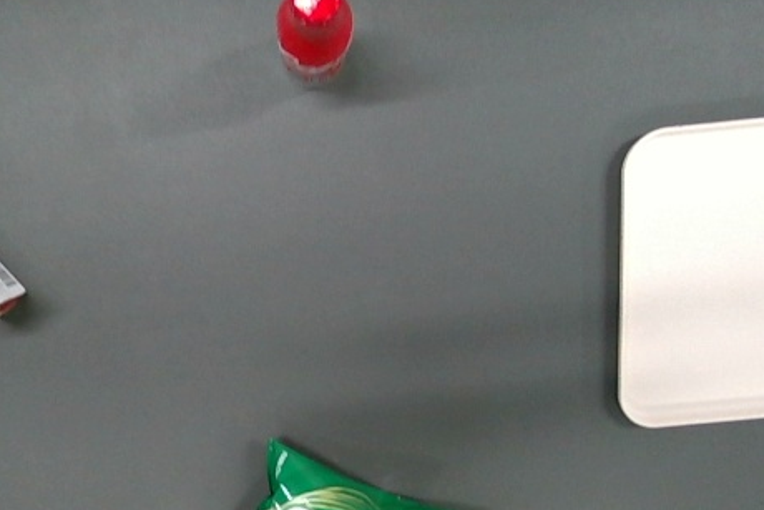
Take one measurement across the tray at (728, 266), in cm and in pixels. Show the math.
Actual size: about 26.1 cm
Opposite edges: (718, 123), (718, 422)
Size in the image = 422 - 123 = 299 px
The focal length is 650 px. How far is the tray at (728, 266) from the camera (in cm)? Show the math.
Depth = focal length * actual size / size in the image = 650 * 26.1 / 299 = 56.7 cm
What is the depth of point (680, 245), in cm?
54.6
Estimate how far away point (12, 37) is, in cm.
52.8
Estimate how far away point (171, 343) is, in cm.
58.5
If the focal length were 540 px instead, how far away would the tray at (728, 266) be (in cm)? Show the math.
Depth = focal length * actual size / size in the image = 540 * 26.1 / 299 = 47.1 cm
